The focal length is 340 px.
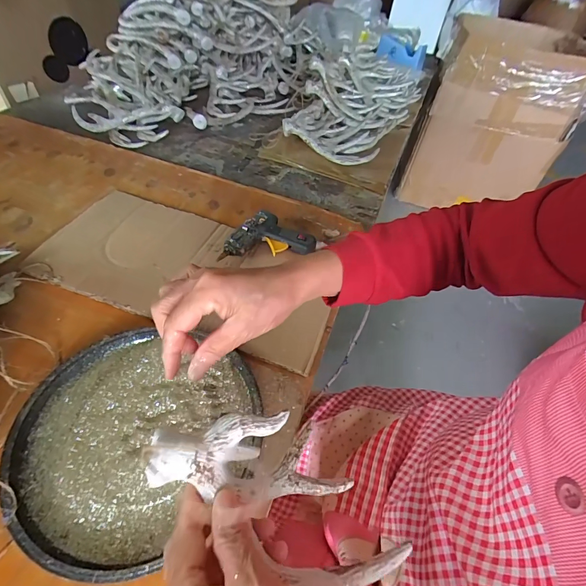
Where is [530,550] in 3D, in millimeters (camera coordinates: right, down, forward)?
(136, 148, 192)

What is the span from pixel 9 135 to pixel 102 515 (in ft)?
2.56

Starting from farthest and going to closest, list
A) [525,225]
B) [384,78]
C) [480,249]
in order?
[384,78] > [480,249] > [525,225]

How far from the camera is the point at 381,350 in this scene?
50.77 inches

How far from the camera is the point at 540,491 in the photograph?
0.627ft

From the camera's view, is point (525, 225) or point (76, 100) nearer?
point (525, 225)

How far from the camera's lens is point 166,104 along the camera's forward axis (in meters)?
0.77

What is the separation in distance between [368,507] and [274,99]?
1.03 meters

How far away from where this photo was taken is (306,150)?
815 millimetres

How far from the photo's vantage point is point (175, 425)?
0.35 metres

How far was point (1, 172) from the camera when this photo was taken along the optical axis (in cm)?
61.1

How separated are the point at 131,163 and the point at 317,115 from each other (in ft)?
1.55

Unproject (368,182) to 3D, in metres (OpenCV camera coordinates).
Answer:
(0.168, -0.245, 0.745)

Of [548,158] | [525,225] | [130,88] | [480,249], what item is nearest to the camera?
[525,225]

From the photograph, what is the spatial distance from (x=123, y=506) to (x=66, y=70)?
4.864 ft

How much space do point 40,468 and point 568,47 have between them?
2.64 metres

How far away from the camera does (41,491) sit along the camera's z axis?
0.30 metres

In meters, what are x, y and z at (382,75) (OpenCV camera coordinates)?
(0.259, -0.632, 0.972)

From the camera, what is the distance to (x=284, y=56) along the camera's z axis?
108.9 centimetres

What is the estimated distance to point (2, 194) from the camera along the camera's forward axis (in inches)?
22.52

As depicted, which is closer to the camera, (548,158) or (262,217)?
(262,217)

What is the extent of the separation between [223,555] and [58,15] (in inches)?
62.84

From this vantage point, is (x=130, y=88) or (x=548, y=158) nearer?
(x=130, y=88)
